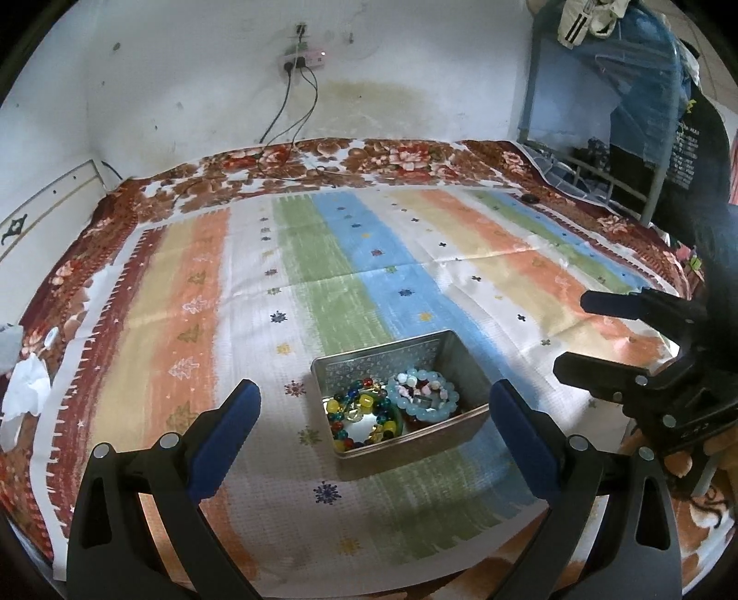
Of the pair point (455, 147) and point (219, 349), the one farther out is point (455, 147).
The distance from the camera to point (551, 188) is 1057 mm.
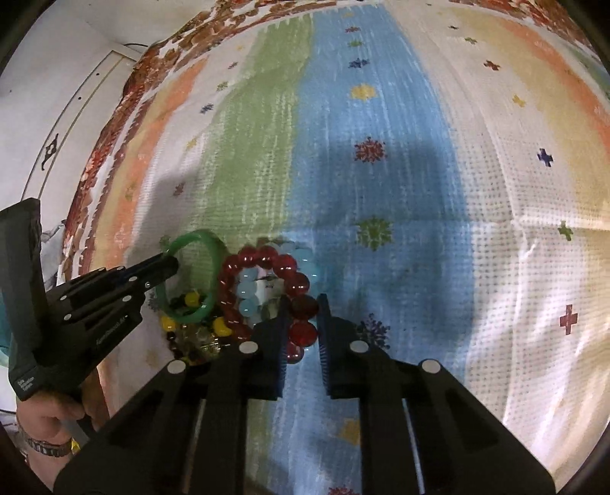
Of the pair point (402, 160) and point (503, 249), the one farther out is point (402, 160).
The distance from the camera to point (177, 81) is 351 mm.
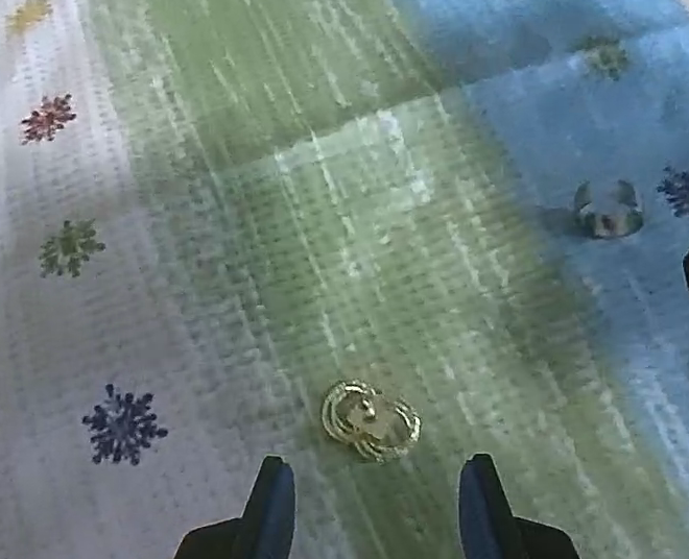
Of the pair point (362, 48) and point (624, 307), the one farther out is point (362, 48).
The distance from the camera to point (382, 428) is 164 mm.
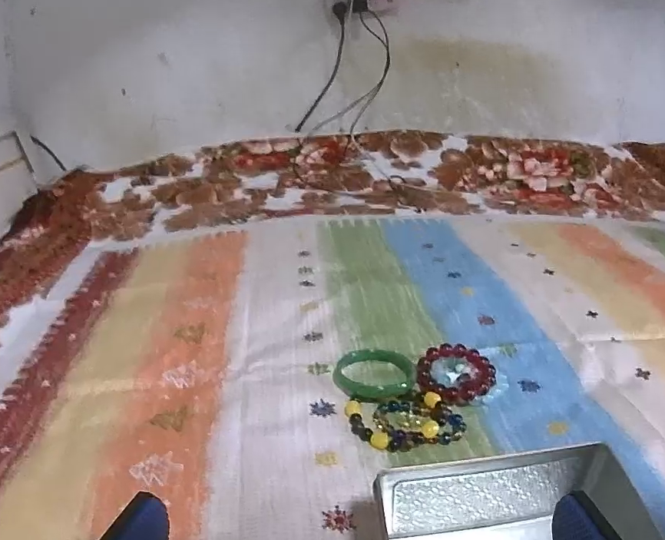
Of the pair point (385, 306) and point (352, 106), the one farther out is point (352, 106).
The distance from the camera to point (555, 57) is 1119 mm.
